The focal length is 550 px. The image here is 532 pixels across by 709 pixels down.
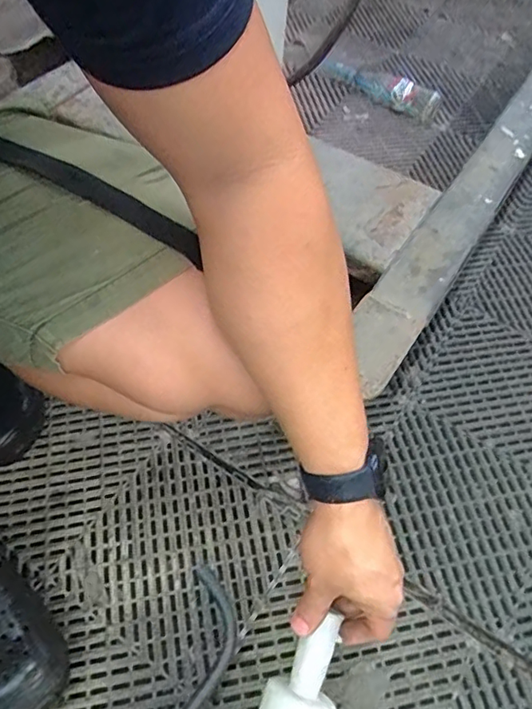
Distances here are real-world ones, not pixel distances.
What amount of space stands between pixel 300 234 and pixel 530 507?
19.26 inches

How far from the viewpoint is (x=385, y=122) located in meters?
1.069

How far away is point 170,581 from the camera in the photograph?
0.578 m

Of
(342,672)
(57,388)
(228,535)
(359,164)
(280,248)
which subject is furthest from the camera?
(359,164)

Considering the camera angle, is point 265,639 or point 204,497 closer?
point 265,639

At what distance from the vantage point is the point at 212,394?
43.1 centimetres

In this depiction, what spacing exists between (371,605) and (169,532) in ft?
0.878

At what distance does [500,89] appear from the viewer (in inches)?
45.38

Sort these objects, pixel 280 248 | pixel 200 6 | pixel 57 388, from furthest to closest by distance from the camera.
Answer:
pixel 57 388, pixel 280 248, pixel 200 6

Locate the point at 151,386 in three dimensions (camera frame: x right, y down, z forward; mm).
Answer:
(-90, 25, 430)

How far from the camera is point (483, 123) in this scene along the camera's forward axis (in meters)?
1.062

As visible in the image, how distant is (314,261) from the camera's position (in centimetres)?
35.0

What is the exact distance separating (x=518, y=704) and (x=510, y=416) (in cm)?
32.7

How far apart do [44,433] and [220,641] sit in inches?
12.52

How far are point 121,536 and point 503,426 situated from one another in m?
0.489

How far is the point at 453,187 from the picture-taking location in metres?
0.812

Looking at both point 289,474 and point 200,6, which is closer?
point 200,6

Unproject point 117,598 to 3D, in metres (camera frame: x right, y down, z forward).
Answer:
(-0.153, 0.251, 0.566)

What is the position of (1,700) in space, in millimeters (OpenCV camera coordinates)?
(-224, 294, 467)

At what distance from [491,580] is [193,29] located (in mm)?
593

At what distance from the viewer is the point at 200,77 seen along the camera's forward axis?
0.281 m

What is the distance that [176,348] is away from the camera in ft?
1.352

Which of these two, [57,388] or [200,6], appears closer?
[200,6]
